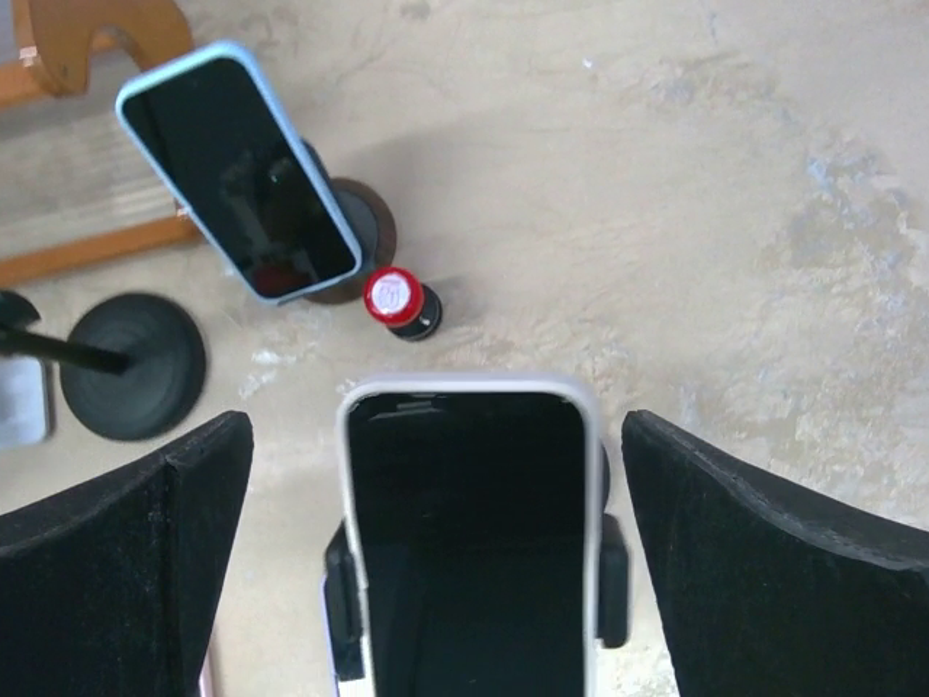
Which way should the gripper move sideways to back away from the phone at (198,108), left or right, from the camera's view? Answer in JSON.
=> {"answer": "right"}
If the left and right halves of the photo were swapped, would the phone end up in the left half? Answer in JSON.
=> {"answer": "no"}
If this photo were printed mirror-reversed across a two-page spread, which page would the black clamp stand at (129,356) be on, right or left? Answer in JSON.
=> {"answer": "right"}
